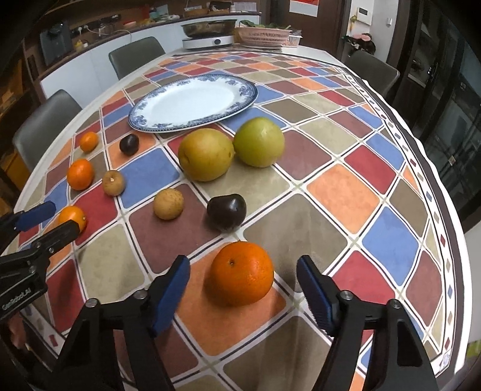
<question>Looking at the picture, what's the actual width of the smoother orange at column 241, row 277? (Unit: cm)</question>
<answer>Approx. 3.9 cm.</answer>
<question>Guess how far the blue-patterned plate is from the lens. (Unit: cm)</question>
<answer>Approx. 26.7 cm.</answer>
